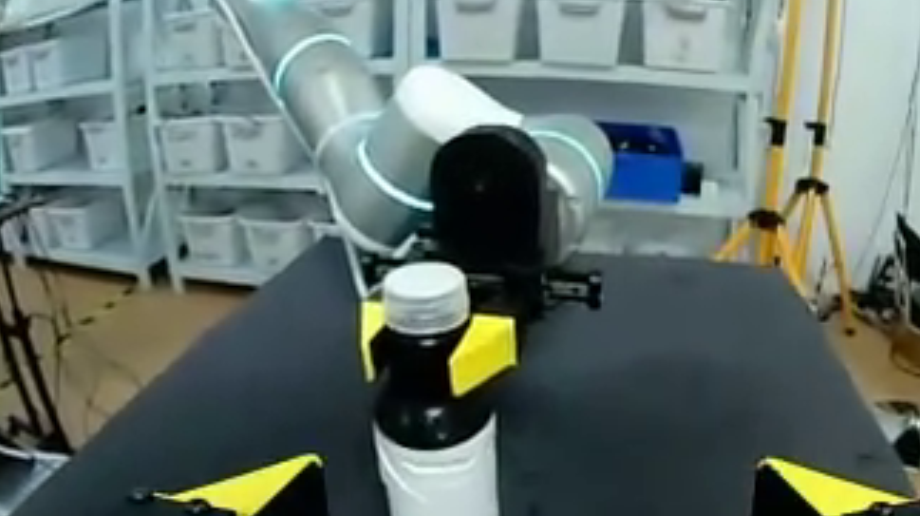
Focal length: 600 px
What depth would a depth sensor at the camera report for the cap at column 422, row 295? Round it.
=> The camera is 26 centimetres from the cap at column 422, row 295.
Edge to edge, how wide is the cap at column 422, row 295? Round it.
=> Just about 4 centimetres.
Distance from the cap at column 422, row 295 to the bottle at column 434, row 437? Round it.
=> 7 centimetres or so.
